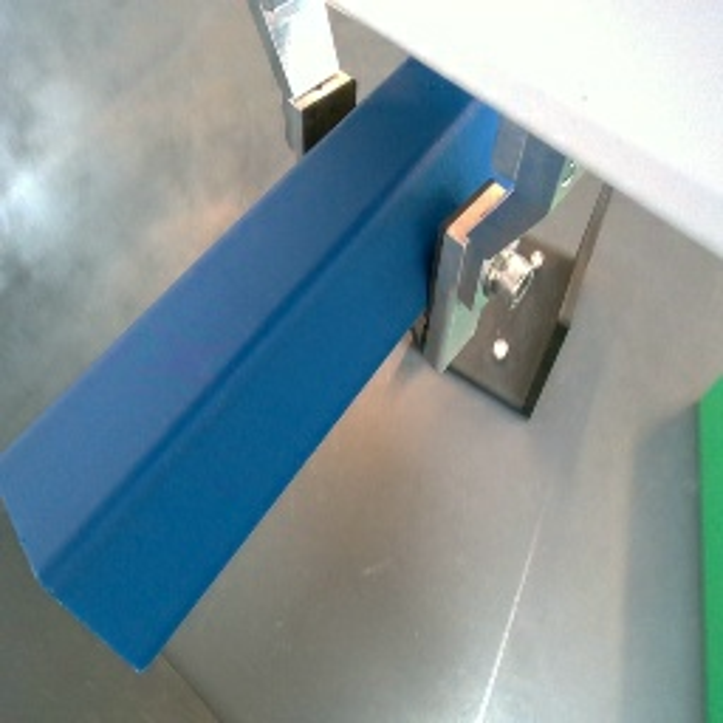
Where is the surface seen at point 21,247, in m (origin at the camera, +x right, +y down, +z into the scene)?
(-0.198, -0.053, 0.261)

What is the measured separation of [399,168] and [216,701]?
0.21 metres

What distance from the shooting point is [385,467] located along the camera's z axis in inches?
10.92

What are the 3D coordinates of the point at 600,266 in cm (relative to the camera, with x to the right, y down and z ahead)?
(19.6, -5.8, 34.7)

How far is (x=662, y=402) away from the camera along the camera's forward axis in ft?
0.96

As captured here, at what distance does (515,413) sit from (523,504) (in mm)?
47

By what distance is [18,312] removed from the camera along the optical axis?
0.847 feet

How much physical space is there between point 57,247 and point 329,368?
238 mm

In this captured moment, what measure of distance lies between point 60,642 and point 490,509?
0.23 meters

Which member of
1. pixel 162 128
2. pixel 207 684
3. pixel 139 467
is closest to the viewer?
pixel 139 467

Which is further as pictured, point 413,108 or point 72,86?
point 72,86

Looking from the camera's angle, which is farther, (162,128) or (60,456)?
(162,128)

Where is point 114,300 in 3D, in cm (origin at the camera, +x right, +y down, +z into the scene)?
(-15.7, -3.1, 28.9)

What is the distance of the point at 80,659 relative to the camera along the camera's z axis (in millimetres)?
203

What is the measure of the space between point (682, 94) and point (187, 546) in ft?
0.37

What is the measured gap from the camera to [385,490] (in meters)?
0.27

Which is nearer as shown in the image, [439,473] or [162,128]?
[439,473]

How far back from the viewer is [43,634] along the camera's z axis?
0.20 metres

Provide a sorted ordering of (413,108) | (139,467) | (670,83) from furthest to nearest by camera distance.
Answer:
(413,108) > (139,467) > (670,83)

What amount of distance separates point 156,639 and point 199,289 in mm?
66

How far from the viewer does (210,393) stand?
0.10 meters

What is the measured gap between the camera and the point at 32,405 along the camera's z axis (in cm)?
25.9

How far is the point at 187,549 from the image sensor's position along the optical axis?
106 mm
